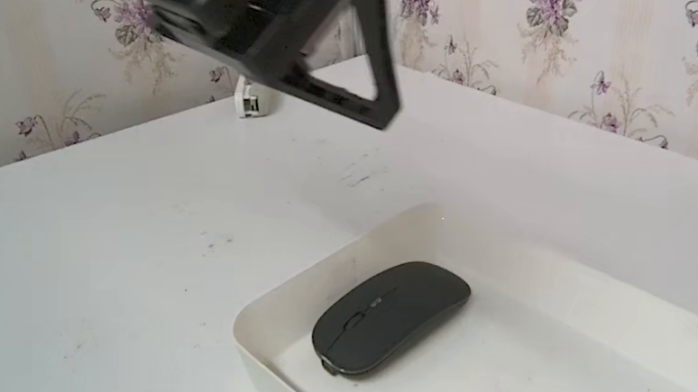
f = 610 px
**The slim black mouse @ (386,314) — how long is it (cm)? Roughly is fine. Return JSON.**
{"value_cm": 10}

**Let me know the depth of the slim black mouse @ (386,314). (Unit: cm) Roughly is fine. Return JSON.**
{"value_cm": 38}

